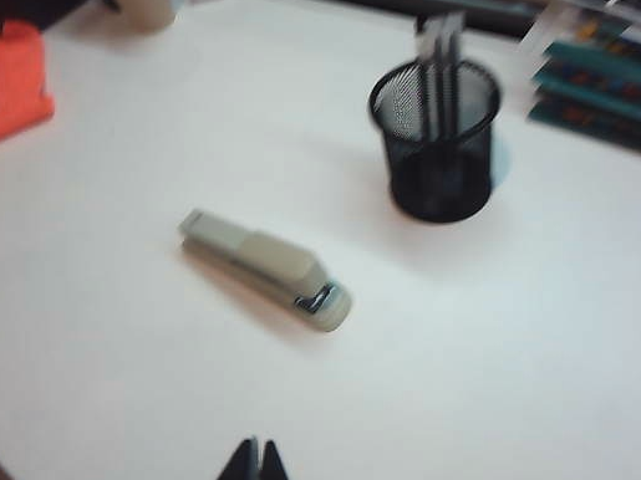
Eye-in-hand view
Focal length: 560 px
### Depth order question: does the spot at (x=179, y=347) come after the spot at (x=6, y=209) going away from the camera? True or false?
false

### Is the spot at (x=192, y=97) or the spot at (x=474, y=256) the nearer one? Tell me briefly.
the spot at (x=474, y=256)

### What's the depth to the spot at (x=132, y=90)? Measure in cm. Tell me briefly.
Close to 64.9 cm.

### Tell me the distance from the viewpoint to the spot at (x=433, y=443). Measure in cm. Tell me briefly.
Roughly 36.1 cm.

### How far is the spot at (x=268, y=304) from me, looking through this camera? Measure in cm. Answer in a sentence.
I'd estimate 44.5 cm.

